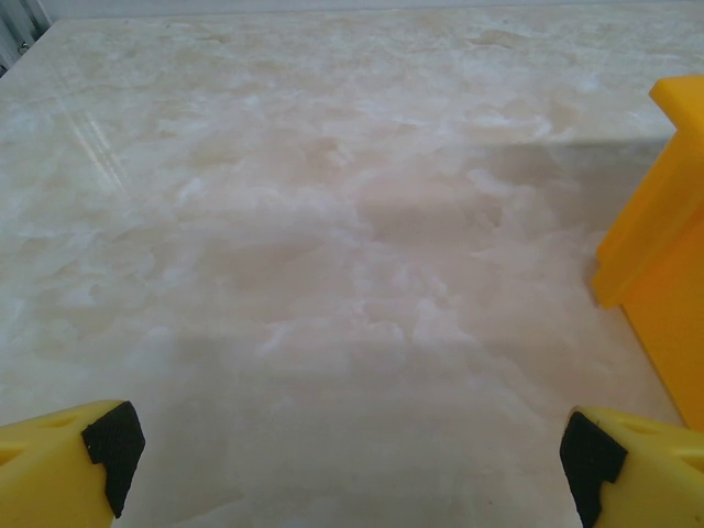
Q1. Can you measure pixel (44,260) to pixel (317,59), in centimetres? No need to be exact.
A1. Roughly 22 centimetres

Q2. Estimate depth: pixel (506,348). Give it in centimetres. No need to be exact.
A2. Roughly 17 centimetres

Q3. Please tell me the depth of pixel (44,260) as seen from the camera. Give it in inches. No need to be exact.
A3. Roughly 8 inches

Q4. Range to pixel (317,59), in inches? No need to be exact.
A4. Roughly 12 inches

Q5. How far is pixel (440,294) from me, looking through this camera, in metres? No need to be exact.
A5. Roughly 0.18 metres

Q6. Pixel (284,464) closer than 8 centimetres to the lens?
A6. No

